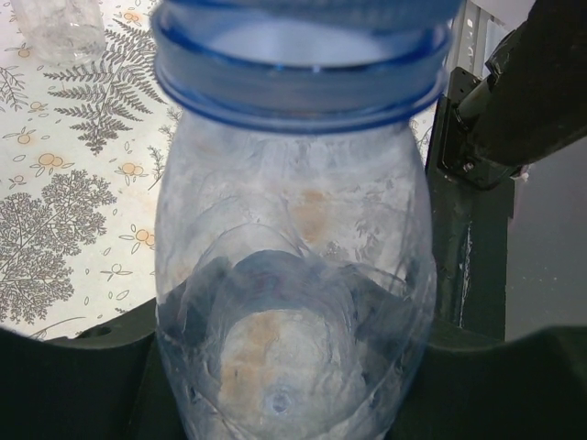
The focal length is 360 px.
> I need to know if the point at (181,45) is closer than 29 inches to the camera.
yes
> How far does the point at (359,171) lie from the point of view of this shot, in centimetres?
~40.2 centimetres
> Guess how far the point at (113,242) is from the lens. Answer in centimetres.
~27.3 centimetres
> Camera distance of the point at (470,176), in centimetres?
~43.6 centimetres
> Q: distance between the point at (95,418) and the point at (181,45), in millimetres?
~397 millimetres
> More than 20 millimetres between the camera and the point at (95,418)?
yes
